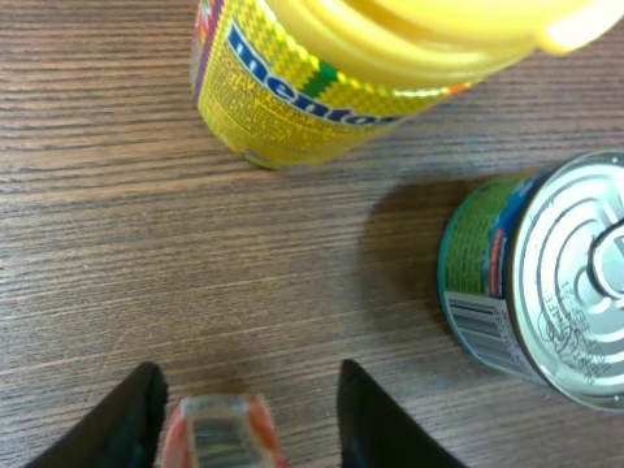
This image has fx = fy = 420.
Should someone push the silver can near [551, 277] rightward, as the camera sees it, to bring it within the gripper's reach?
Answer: no
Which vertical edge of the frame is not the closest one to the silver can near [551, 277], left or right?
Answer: left
